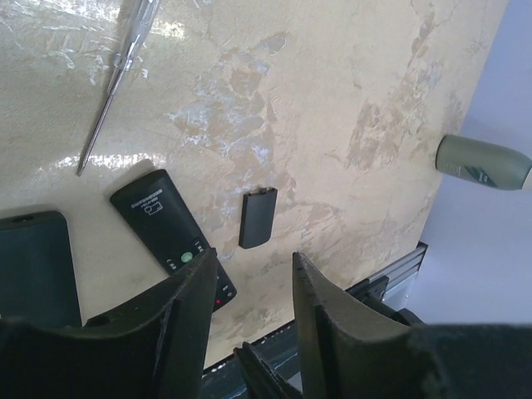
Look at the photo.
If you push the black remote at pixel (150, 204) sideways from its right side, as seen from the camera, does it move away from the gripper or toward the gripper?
away from the gripper
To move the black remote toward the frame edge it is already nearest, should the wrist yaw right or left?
right
